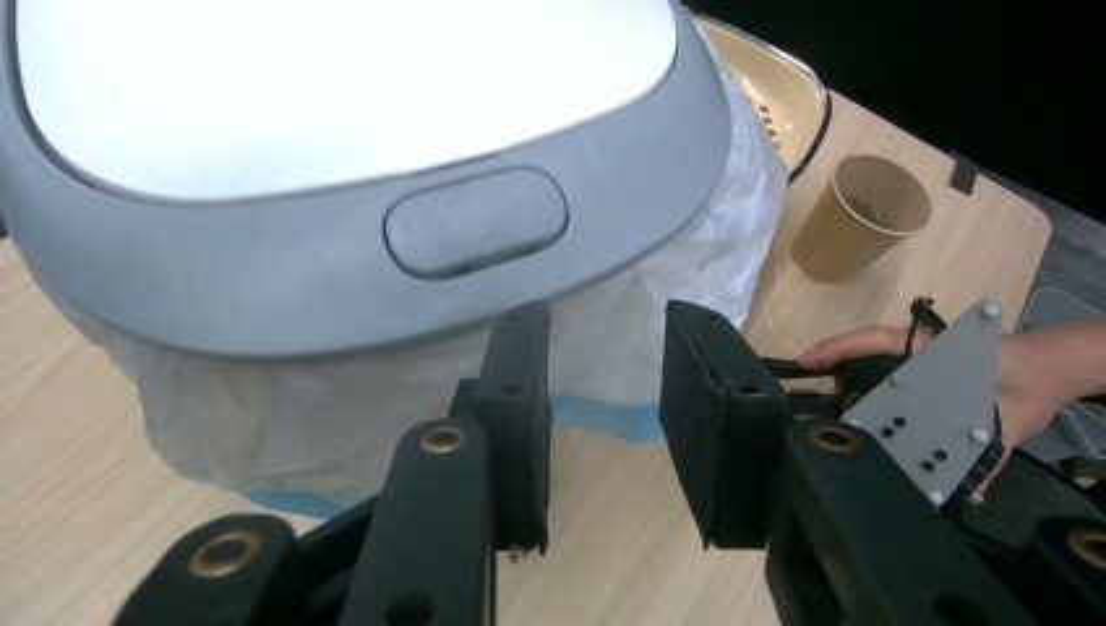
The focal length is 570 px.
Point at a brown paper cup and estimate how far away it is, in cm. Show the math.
Position in the image: (830, 238)
Edge pixels: (824, 190), (885, 251)
Size in pixels = √((885 - 824)² + (251 - 190)²) = 86 px
Physical size ≈ 5.9 cm
Distance from the camera = focal length × physical size / size in pixels = 570 × 5.9 / 86 = 39.1 cm
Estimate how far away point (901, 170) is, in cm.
40.5
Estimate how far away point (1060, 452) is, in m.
0.837
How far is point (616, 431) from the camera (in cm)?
18.8
